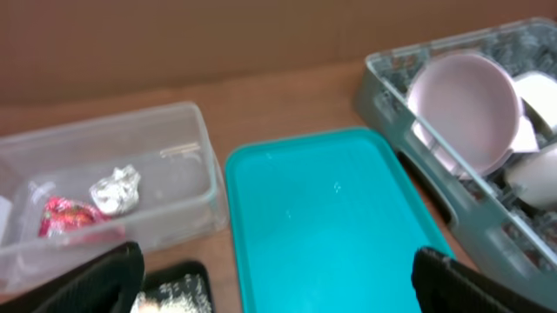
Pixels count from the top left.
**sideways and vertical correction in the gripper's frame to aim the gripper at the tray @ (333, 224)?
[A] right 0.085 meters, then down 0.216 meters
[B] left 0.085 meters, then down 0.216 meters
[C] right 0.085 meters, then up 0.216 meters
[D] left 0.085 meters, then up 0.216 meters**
A

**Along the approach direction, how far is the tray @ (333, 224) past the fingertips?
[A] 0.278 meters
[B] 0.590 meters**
A

